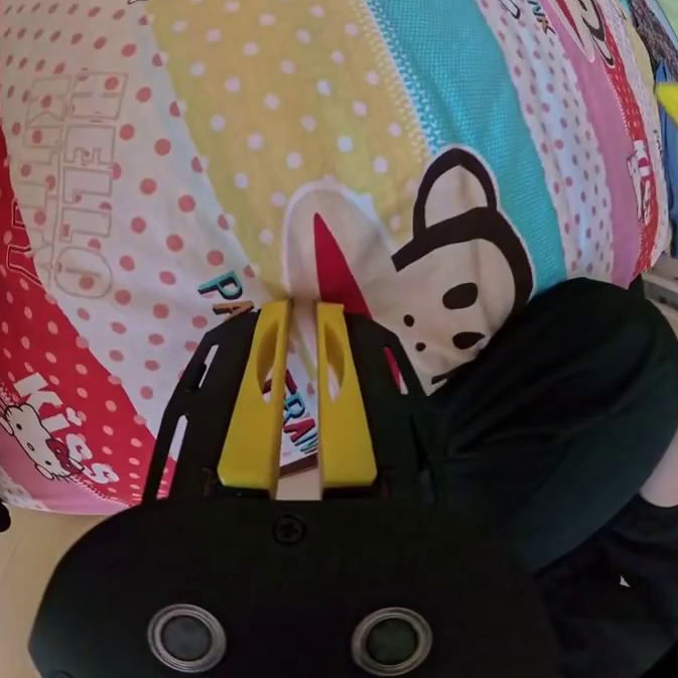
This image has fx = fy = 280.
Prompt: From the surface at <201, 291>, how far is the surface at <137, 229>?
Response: Approximately 4.9 cm.

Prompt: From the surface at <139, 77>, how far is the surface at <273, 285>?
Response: Approximately 14.0 cm.

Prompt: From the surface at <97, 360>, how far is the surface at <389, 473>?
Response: Approximately 17.3 cm.

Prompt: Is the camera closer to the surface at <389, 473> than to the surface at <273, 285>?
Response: Yep.

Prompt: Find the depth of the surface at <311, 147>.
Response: Approximately 12.3 cm.

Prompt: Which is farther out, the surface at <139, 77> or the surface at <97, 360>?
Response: The surface at <97, 360>.

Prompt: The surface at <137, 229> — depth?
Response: Approximately 11.4 cm.

